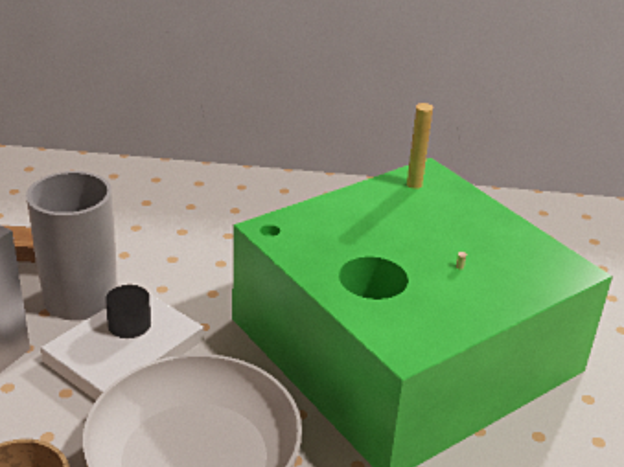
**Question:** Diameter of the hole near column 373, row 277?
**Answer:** 1.4 inches

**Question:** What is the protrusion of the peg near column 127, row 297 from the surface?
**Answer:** 0.7 inches

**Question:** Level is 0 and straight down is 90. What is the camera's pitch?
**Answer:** 35°

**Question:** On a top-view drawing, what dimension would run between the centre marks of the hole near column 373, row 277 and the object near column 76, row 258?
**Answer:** 6.7 inches

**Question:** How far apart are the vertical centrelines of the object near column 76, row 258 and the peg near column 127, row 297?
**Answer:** 1.9 inches

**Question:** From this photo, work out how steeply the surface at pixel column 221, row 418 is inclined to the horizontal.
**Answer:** 1°

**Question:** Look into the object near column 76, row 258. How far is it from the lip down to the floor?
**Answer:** 2.7 inches

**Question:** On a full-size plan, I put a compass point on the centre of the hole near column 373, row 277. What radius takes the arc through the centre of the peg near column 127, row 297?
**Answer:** 5.1 inches

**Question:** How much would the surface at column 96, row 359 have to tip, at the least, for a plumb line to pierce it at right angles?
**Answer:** 0°

